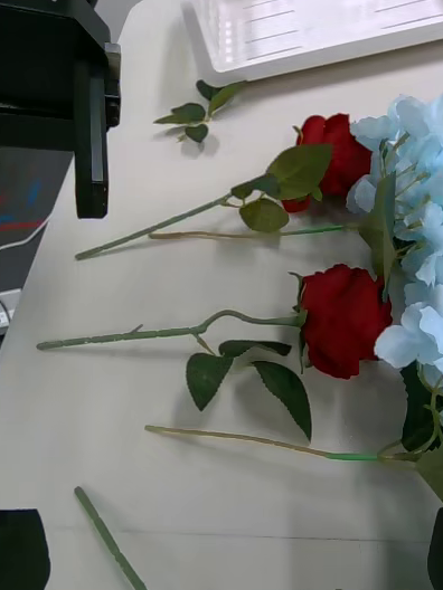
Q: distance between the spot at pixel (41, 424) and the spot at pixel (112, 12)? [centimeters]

240 cm

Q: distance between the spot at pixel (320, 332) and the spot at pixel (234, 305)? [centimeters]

11 cm

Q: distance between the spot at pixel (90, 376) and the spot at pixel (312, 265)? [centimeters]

22 cm

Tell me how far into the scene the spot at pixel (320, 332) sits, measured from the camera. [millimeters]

292 mm

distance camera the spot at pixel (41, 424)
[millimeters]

367 mm

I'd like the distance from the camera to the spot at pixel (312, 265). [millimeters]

390 mm

